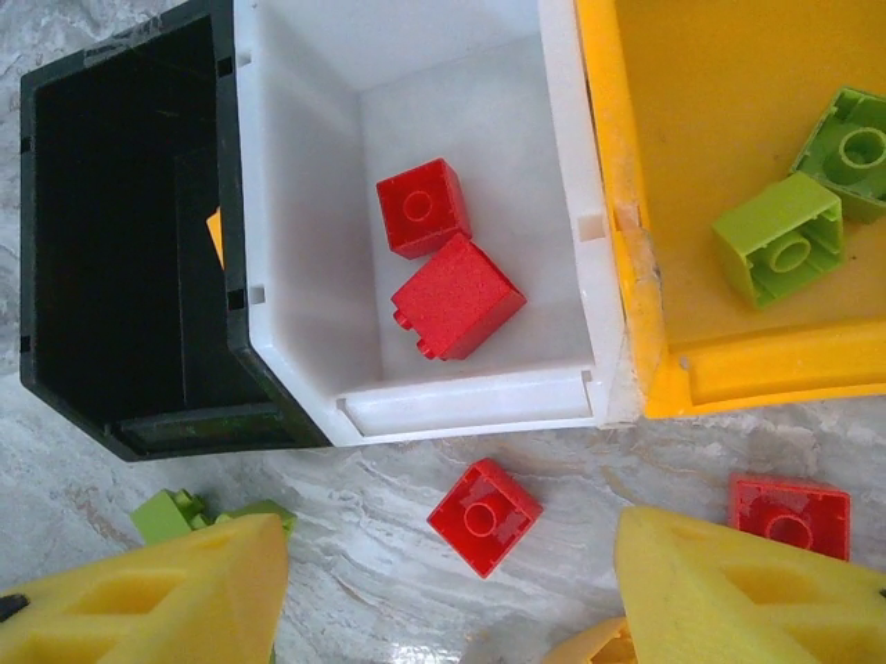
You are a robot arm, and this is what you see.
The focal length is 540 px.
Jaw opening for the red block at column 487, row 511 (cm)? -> The red block at column 487, row 511: about 3.1 cm.
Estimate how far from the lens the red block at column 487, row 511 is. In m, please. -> 0.211 m from the camera.
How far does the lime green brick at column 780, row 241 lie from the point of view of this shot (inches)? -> About 6.7 in from the camera.
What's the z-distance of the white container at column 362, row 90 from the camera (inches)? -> Estimated at 10.4 in.
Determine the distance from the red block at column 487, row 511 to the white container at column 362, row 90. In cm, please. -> It's about 20.4 cm.
